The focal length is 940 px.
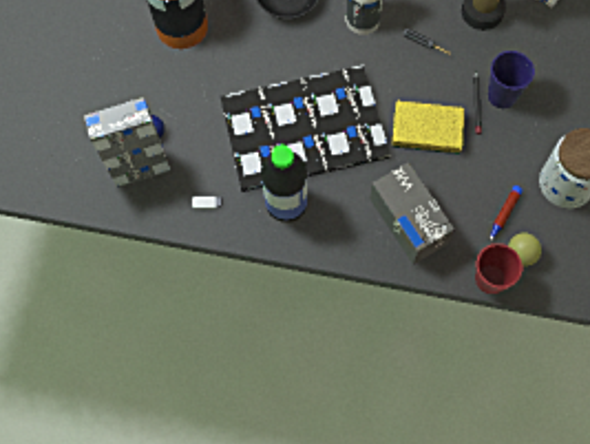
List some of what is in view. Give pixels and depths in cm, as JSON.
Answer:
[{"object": "sponge", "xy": [427, 127], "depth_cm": 148.9}]

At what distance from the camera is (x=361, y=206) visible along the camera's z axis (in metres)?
1.478

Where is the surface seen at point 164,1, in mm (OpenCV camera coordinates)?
(-202, -341, 1429)

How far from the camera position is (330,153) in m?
1.491

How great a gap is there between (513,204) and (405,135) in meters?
0.199

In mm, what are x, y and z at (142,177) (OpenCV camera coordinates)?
(-241, -71, 1494)

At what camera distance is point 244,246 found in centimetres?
146.3

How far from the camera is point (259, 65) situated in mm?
1562

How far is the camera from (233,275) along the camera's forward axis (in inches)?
93.02

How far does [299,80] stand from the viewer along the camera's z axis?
60.38 inches

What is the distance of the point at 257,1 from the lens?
1564 millimetres

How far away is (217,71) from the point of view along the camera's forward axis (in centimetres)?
155.9
